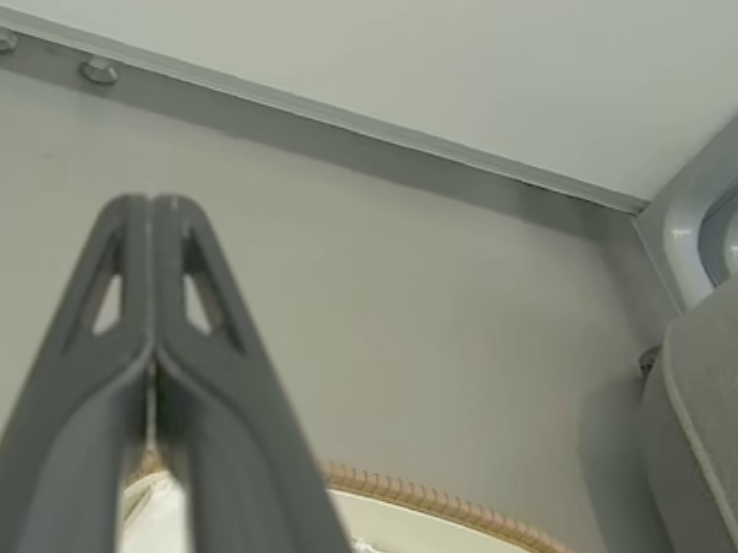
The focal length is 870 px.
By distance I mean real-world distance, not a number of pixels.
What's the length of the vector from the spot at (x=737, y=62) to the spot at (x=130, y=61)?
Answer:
21.8 in
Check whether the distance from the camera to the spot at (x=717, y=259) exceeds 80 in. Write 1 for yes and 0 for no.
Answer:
0
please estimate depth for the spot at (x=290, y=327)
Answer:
29.7 in
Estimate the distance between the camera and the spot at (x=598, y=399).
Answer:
34.8 in
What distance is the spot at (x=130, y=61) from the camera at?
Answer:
30.7 in
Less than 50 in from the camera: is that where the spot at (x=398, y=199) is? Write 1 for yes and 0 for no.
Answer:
1
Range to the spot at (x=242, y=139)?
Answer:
35.5 in
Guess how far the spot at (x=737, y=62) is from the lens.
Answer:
34.4 in
